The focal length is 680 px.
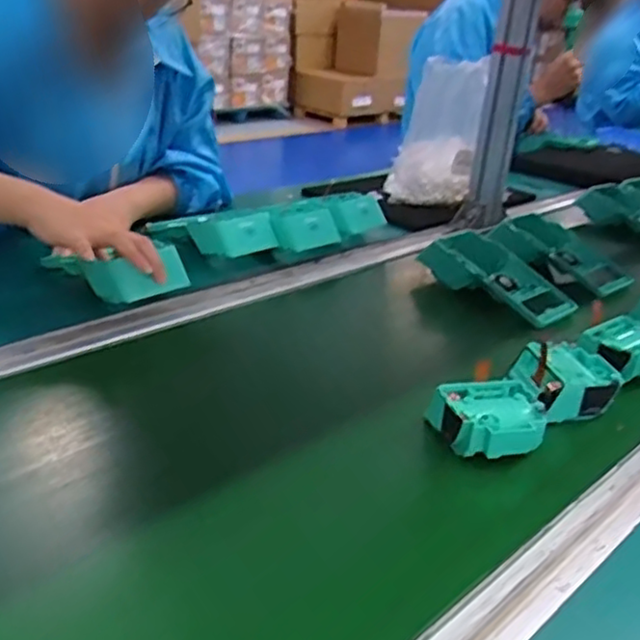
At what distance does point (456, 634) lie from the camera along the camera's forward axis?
1.243 feet

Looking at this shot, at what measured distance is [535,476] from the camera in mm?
596

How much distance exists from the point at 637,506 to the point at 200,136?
78.8cm

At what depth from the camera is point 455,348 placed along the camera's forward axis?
33.29 inches

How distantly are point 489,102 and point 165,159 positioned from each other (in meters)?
0.49

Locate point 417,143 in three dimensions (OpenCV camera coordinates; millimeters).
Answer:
(160, -290, 1121)

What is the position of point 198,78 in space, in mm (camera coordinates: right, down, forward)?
(-180, -357, 1012)

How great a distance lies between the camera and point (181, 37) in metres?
0.99

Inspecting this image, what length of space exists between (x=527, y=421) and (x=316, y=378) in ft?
1.13

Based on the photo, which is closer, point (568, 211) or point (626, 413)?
point (626, 413)

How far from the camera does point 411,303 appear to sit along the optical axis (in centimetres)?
87.1

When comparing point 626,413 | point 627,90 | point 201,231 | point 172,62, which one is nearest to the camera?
point 626,413

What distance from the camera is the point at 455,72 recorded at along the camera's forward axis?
41.03 inches

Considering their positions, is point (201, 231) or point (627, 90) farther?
point (627, 90)

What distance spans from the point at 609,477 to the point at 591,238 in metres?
0.71

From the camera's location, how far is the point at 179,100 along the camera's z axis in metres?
1.00

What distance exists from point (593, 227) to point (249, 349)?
2.220ft

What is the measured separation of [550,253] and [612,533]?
50.3 cm

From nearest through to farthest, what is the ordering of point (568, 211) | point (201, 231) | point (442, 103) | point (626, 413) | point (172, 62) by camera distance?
point (626, 413) < point (201, 231) < point (172, 62) < point (442, 103) < point (568, 211)

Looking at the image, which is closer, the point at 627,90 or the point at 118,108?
the point at 118,108

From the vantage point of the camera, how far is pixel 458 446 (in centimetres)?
52.6

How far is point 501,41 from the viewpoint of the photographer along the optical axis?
3.318 ft

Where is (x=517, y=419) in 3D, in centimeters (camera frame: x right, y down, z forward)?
(14.8, 7.5, 51.2)
